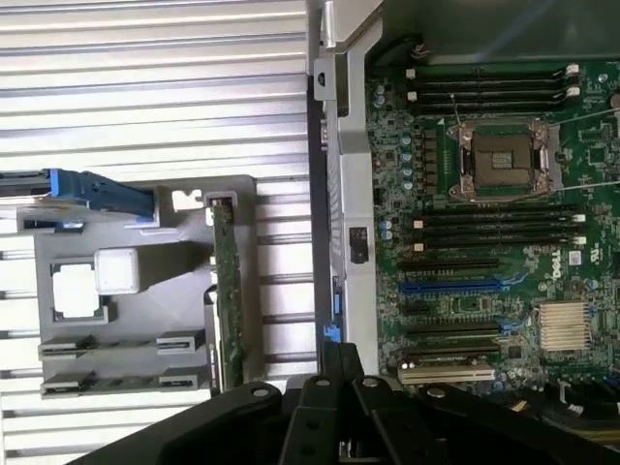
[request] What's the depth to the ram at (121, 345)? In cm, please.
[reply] I'd estimate 36.5 centimetres.
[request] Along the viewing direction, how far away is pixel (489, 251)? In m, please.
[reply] Close to 0.357 metres.
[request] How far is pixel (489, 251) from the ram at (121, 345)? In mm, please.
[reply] It comes to 362 millimetres.
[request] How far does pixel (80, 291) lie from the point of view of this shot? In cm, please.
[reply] Roughly 35.7 centimetres.
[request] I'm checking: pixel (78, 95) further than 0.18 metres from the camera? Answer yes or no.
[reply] Yes.
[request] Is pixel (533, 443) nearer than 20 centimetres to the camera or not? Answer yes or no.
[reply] Yes.
